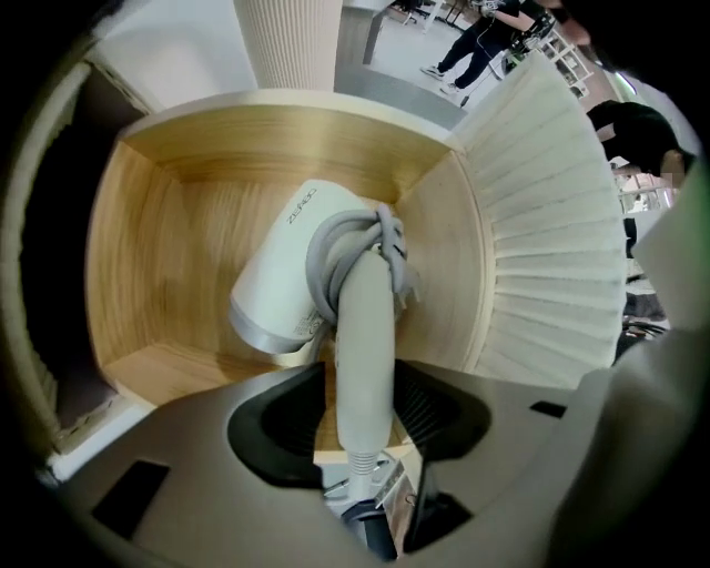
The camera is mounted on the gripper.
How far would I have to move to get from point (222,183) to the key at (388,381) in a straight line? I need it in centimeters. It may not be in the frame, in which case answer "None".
None

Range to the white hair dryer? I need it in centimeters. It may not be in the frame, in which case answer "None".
8.8

